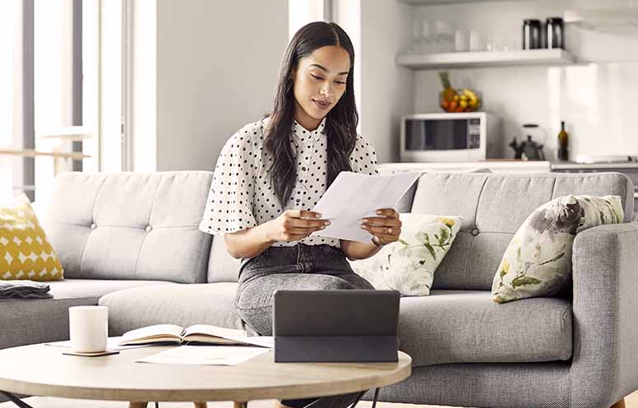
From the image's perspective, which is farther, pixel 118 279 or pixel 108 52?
pixel 108 52

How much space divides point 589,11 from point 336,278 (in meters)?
4.34

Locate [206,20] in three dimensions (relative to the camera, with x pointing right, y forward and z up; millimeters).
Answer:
(-522, 5283, 853)

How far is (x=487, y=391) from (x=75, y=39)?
10.3 ft

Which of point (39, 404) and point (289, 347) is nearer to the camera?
point (289, 347)

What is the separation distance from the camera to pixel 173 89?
5.06 m

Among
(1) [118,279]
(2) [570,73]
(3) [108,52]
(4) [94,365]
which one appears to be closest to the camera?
(4) [94,365]

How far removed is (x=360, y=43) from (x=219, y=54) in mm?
1474

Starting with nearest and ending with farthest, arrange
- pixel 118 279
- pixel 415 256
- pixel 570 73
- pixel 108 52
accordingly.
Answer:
pixel 415 256 < pixel 118 279 < pixel 108 52 < pixel 570 73

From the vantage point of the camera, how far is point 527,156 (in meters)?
6.97

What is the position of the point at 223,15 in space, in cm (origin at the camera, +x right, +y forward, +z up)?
(-46, 540, 90)

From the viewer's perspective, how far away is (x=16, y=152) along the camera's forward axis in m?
5.08

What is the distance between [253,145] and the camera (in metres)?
2.92

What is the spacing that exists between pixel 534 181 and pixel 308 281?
100 cm

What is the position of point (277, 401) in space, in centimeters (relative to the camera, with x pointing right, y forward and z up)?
(-10, 269, -47)

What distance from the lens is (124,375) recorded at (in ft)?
6.07

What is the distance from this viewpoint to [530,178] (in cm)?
345

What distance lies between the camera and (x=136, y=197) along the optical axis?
13.1ft

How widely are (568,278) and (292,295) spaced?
3.46 feet

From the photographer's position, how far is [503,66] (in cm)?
719

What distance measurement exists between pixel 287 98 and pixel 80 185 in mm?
1456

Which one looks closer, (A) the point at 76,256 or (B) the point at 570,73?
(A) the point at 76,256

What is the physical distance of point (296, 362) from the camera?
201cm
